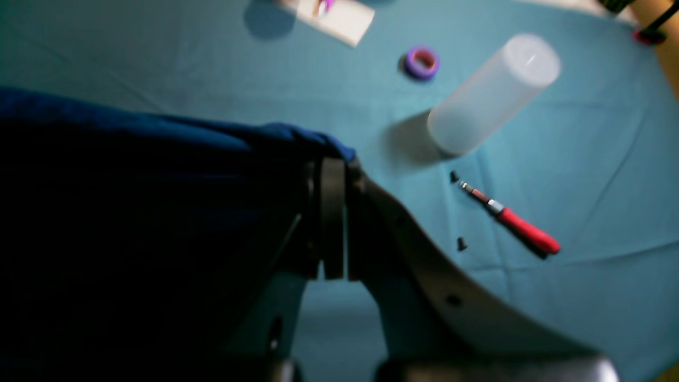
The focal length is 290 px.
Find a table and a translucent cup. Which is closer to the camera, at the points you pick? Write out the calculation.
Table: at (583, 159), depth ~ 46.0 cm
Translucent cup: at (493, 93), depth ~ 29.5 cm
Comparison: 29.5 < 46.0
Answer: translucent cup
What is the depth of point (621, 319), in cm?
37.4
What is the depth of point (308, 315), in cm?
27.6
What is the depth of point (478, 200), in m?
0.38
